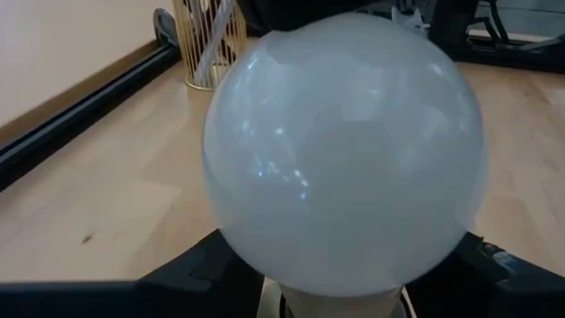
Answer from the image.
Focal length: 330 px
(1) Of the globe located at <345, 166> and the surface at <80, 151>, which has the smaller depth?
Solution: The globe located at <345, 166>.
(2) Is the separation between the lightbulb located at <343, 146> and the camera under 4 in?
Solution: Yep.
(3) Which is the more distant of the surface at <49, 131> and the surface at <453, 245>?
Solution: The surface at <49, 131>.
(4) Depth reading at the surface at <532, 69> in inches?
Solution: 17.8 in.
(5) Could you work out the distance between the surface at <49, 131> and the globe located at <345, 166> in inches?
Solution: 12.1 in.
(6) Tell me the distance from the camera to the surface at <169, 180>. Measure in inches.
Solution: 10.3 in.
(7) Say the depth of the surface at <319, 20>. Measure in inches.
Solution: 2.5 in.
